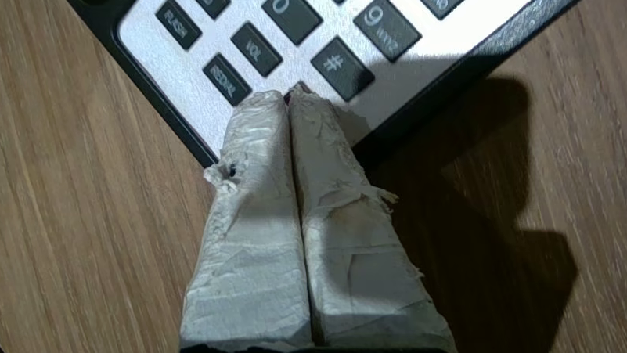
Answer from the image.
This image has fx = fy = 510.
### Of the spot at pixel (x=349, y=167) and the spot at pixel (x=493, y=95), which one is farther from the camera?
spot at pixel (x=493, y=95)

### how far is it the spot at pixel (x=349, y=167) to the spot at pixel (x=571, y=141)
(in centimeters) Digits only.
9.6

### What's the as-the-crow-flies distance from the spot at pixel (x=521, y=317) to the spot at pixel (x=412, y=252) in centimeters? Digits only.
3.9

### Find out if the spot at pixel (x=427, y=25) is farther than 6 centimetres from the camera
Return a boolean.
True

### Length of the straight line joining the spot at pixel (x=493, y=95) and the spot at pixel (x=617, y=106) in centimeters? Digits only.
3.4

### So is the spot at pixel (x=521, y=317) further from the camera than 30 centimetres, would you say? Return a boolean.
False

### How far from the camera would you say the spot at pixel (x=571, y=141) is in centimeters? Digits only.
16.2

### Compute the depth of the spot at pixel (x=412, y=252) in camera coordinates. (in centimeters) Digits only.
17.7

